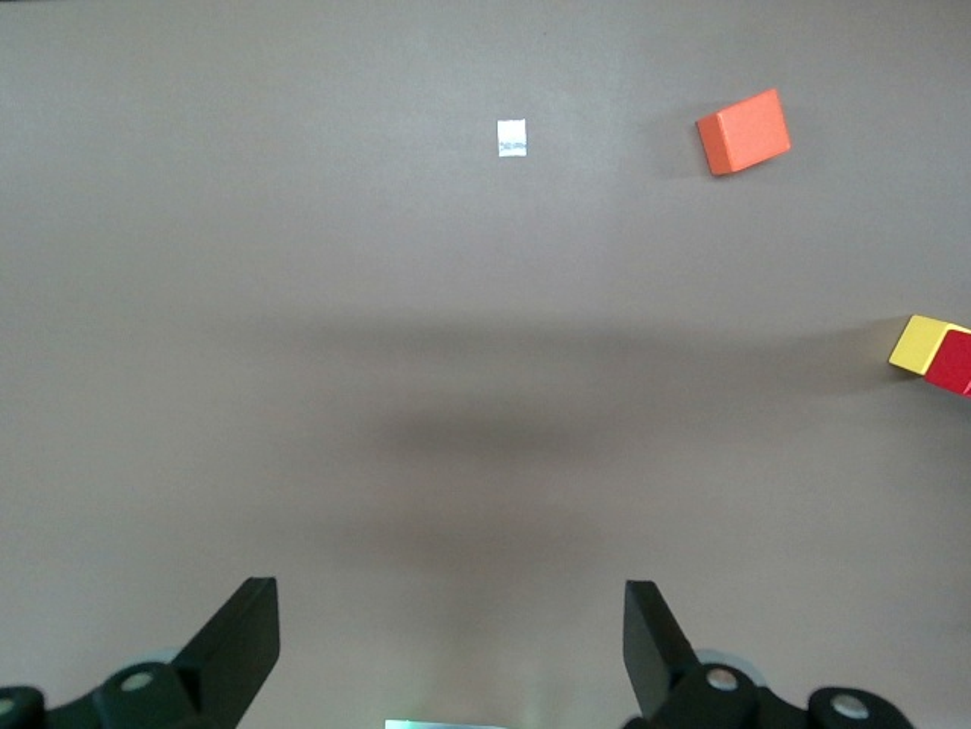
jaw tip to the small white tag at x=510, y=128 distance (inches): 17.2
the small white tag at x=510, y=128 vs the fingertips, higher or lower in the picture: higher
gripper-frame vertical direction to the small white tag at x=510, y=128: up
